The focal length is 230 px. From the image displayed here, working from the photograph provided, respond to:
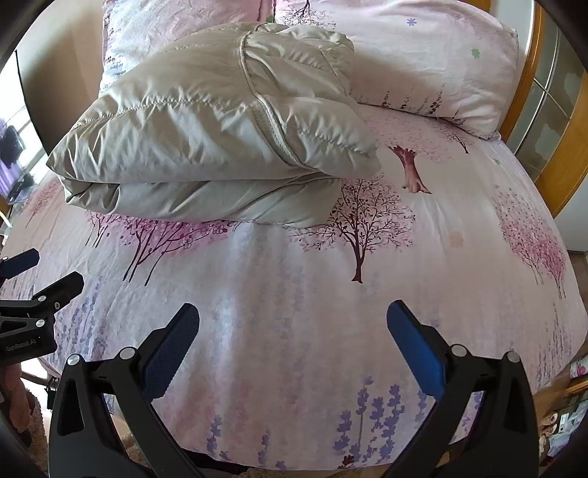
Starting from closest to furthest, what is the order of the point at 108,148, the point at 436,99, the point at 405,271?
1. the point at 108,148
2. the point at 405,271
3. the point at 436,99

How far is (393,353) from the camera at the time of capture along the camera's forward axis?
0.453 feet

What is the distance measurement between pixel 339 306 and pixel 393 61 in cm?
39.8

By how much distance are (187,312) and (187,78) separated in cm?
13.6

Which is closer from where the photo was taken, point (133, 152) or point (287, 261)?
point (133, 152)

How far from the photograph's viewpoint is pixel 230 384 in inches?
5.07

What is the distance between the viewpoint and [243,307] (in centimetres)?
16.1

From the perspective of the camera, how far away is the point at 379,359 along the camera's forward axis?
13.7 centimetres

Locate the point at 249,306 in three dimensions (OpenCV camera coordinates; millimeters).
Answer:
(-31, 49, 162)

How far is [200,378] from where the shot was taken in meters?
0.130

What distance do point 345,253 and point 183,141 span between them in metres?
0.146

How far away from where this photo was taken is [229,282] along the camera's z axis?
6.80 inches

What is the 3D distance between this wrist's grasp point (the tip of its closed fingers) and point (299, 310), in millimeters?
34

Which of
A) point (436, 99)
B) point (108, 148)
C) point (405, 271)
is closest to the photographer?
point (108, 148)

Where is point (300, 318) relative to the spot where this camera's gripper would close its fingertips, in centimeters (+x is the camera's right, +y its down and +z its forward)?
(0.5, 2.0, 2.7)

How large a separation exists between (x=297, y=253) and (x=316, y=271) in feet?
0.069

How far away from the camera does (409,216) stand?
0.680 feet

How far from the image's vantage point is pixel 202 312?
0.159m

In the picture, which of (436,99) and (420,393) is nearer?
(420,393)

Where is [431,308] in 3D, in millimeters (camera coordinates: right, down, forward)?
(114, 56, 155)

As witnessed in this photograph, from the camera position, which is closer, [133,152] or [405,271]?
[133,152]

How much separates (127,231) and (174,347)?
189 millimetres

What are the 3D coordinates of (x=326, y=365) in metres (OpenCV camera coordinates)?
(0.023, 0.085, 0.137)

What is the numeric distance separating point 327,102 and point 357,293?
13.6cm

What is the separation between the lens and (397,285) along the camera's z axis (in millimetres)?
168

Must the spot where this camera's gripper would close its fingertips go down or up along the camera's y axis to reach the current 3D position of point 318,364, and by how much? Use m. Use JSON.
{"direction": "down", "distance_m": 0.048}

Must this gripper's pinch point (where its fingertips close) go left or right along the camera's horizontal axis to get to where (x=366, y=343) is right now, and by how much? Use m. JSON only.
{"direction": "right", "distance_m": 0.052}
